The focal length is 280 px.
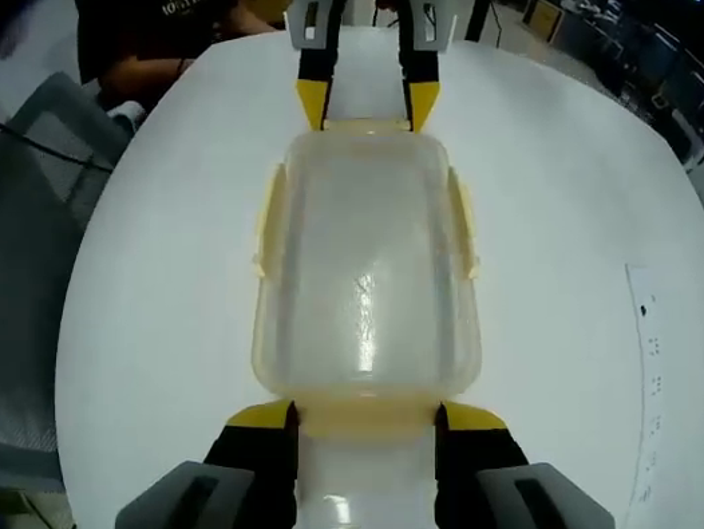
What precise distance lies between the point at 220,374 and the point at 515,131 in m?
0.359

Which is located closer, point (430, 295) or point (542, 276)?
point (430, 295)

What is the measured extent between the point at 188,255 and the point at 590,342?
0.325 metres

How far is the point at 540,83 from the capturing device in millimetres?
326

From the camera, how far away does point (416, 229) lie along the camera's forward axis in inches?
6.15

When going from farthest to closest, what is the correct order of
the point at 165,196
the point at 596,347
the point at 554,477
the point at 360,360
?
the point at 165,196 → the point at 596,347 → the point at 360,360 → the point at 554,477

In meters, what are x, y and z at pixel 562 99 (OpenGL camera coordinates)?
(0.345, 0.284, -0.313)

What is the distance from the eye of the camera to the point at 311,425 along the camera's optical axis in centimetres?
11.3

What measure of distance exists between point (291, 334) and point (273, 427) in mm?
60

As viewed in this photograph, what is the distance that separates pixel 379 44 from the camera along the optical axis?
336 mm

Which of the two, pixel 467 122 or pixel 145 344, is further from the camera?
pixel 467 122

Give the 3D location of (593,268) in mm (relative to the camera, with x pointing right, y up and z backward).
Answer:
(217, 0, -187)

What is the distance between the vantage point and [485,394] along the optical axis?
5.93 inches

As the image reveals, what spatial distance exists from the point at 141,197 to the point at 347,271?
0.228 meters

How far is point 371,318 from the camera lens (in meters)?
0.141

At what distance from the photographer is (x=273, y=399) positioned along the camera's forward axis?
152 mm

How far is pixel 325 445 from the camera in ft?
0.460
